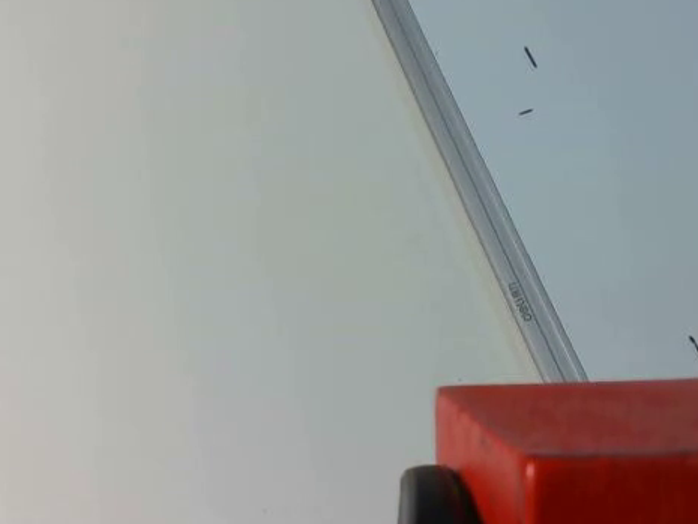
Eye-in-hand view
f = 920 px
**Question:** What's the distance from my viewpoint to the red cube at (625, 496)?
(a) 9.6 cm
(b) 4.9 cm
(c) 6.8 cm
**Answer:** a

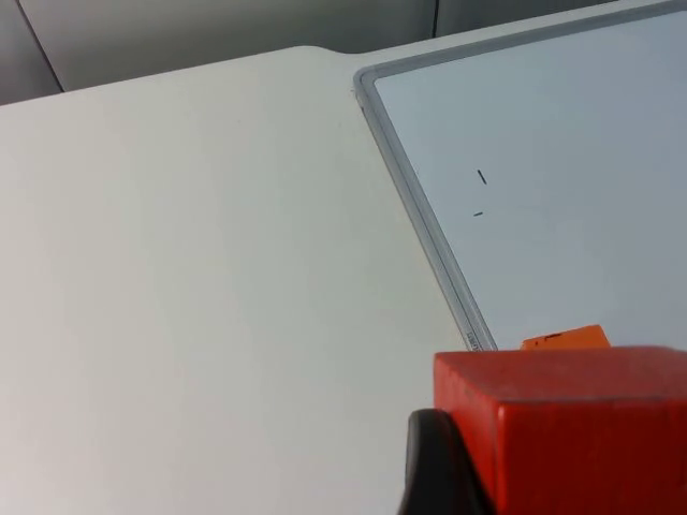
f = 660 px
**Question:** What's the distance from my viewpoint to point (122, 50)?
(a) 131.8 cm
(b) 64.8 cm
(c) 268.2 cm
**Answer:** b

